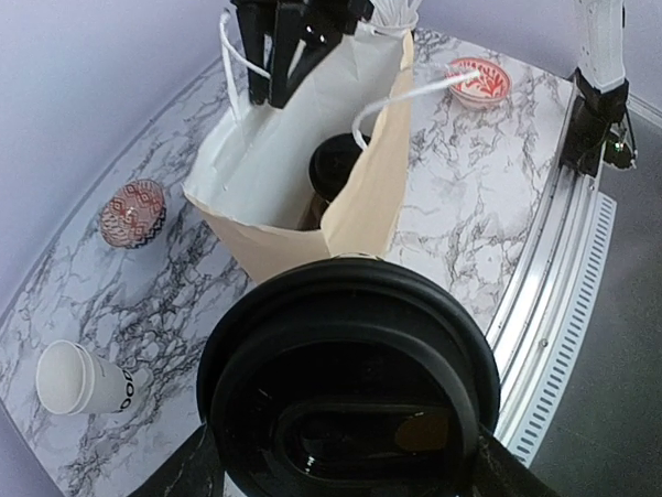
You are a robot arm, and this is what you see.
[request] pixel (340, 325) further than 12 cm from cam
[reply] no
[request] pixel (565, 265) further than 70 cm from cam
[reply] no
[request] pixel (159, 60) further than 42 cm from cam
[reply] yes
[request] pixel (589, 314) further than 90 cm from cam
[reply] no
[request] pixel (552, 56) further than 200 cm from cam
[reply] no
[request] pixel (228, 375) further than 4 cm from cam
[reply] yes
